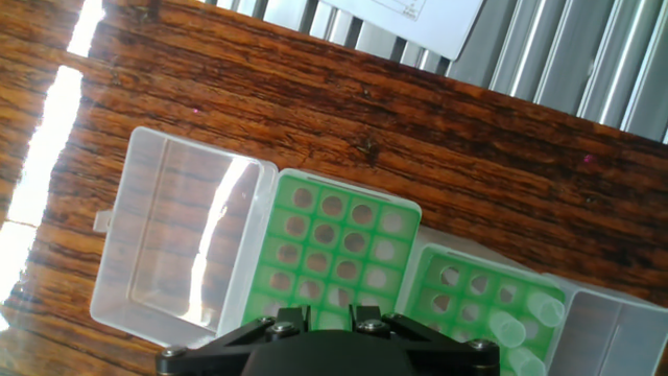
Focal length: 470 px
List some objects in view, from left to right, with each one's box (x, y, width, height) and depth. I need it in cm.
clear plastic tube: [488, 310, 38, 38], 25.6 cm
clear plastic tube: [527, 292, 38, 35], 25.8 cm

